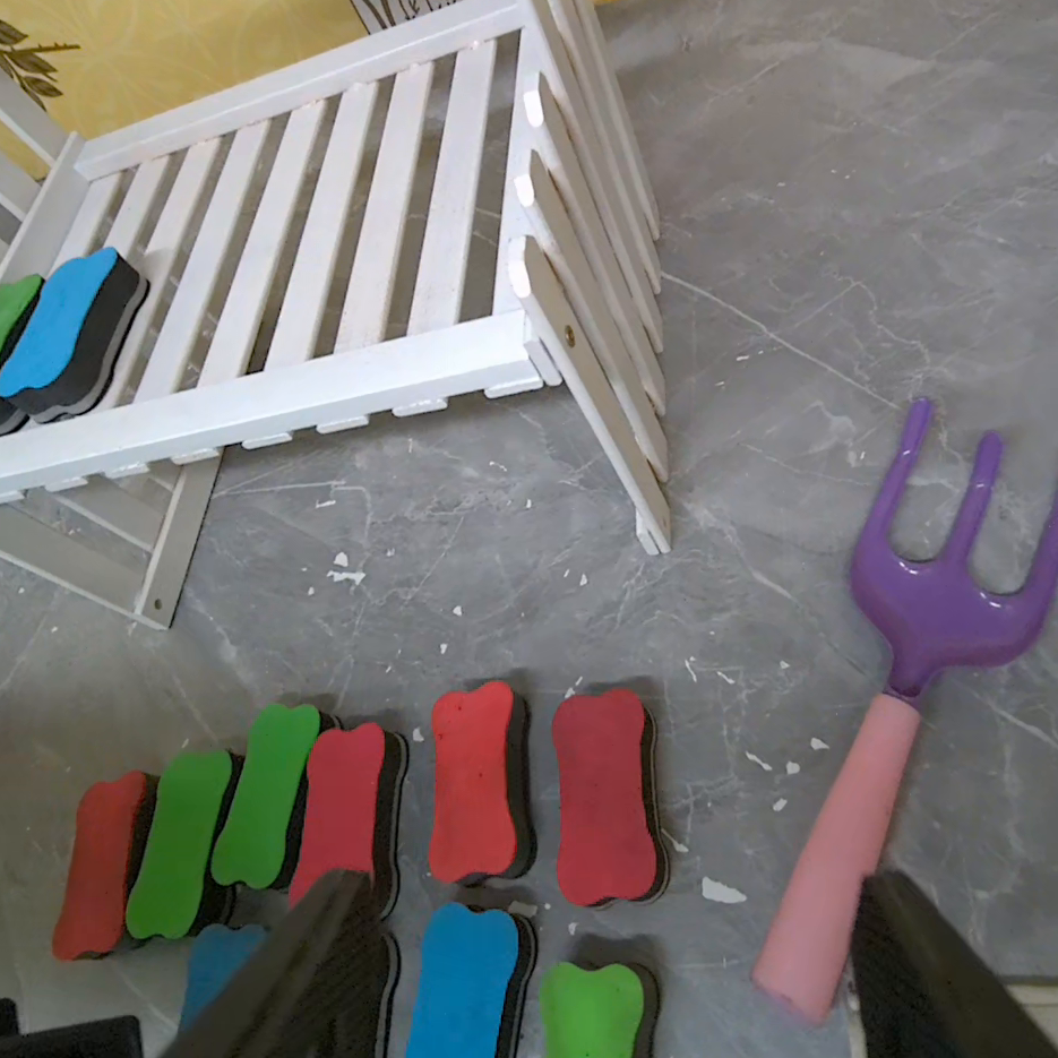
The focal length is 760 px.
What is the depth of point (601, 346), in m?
0.276
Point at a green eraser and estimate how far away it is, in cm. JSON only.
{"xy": [255, 851], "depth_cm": 31.6}
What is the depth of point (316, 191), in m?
0.325
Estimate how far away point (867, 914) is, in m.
0.092
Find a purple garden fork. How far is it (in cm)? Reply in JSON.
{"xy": [949, 625], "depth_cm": 28.6}
